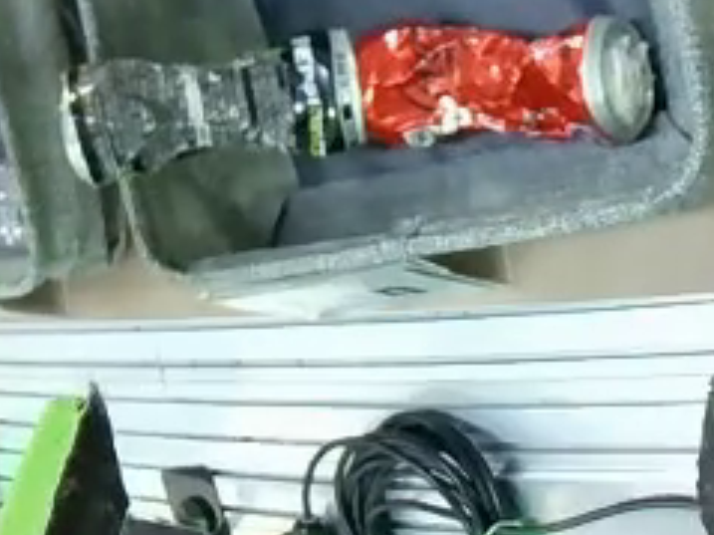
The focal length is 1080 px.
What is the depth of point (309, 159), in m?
0.536
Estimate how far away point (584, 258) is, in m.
0.465
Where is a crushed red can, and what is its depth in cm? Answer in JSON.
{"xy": [434, 85], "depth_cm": 46.4}
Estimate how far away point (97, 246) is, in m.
0.602
